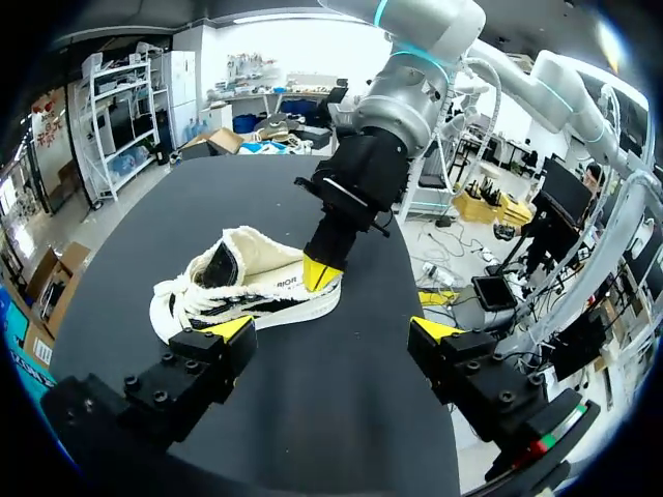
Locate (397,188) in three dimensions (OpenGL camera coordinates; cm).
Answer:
(6.9, 5.9, -22.7)

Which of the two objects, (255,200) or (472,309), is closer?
(255,200)

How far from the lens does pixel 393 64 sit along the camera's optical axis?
0.199 meters

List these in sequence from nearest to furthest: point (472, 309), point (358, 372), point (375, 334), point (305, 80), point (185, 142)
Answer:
point (358, 372) → point (375, 334) → point (472, 309) → point (185, 142) → point (305, 80)

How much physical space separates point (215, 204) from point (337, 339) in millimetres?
387

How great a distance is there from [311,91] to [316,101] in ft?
0.805

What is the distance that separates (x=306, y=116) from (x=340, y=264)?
4.135 m

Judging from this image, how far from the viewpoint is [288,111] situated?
3.621 m

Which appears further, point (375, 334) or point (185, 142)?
point (185, 142)

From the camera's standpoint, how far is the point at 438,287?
50.56 inches

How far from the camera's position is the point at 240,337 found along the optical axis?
8.8 cm

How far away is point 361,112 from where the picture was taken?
0.687 ft

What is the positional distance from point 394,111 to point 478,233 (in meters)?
2.099

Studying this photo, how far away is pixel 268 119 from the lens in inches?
48.69

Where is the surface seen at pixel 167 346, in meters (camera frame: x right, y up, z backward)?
(-0.217, -0.136, -0.200)

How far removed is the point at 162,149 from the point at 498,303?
4222mm

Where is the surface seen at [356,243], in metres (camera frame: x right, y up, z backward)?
(0.041, -0.002, -0.380)

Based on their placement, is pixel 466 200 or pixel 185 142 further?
pixel 185 142

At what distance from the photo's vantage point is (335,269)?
244 mm

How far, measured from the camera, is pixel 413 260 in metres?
1.470

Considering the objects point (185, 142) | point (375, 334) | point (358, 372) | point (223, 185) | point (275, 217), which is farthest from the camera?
point (185, 142)

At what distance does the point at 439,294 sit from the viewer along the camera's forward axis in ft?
3.969

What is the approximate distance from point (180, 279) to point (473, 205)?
89.62 inches
